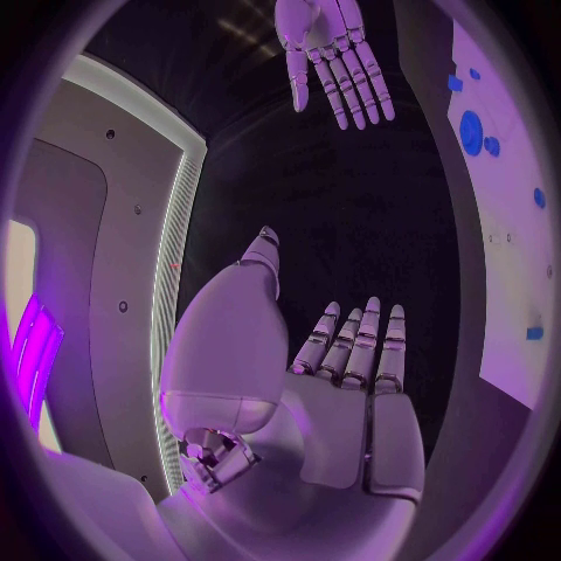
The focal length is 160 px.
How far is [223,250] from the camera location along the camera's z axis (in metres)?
0.880

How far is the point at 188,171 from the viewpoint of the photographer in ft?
3.775

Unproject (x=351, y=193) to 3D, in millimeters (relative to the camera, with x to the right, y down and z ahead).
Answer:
(275, -283, 566)

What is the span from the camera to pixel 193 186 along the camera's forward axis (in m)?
1.191

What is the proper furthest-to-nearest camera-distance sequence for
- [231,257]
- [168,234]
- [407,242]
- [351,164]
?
[168,234]
[231,257]
[351,164]
[407,242]

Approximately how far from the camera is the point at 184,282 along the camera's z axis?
3.519 feet

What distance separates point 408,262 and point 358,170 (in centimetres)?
36.3

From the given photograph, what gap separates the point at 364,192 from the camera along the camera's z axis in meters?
0.540

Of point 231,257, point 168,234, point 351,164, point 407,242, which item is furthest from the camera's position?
point 168,234

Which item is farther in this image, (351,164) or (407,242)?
(351,164)

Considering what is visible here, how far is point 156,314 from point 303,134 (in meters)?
1.353

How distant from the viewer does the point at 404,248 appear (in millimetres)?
444

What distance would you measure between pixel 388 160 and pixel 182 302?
140.9 centimetres

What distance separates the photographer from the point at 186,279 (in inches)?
41.65

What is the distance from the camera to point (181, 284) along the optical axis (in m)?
1.088

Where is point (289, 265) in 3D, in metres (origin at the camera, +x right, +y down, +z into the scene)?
(0.027, -0.051, 0.660)

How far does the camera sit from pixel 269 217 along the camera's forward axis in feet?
2.458

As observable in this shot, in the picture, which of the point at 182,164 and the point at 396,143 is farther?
the point at 182,164

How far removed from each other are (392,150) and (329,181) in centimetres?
31.2

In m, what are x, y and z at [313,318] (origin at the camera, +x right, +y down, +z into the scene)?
(0.116, 0.112, 0.577)

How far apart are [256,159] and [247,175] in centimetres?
10.4

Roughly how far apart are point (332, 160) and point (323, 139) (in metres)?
0.136

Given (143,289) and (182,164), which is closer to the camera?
(143,289)
